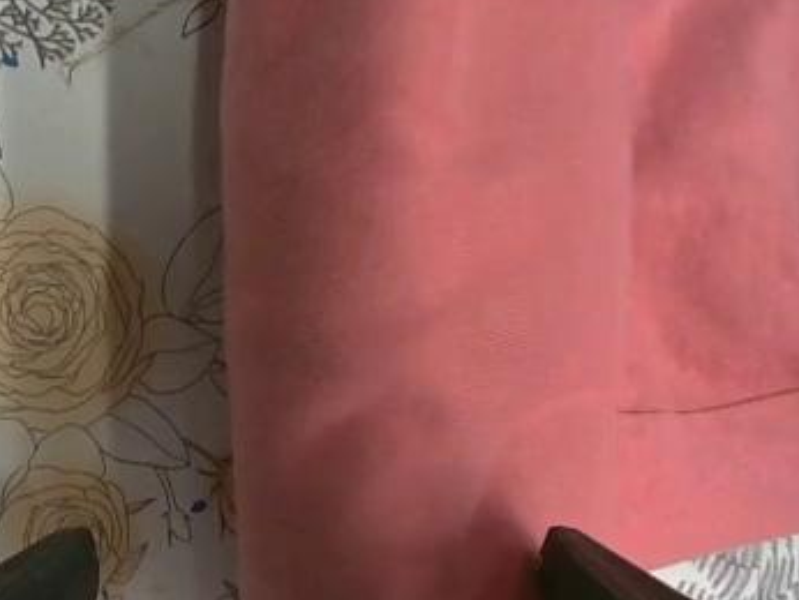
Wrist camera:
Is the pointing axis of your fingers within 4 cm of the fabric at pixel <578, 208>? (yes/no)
No.
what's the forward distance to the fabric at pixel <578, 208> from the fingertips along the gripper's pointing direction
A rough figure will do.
4 cm.
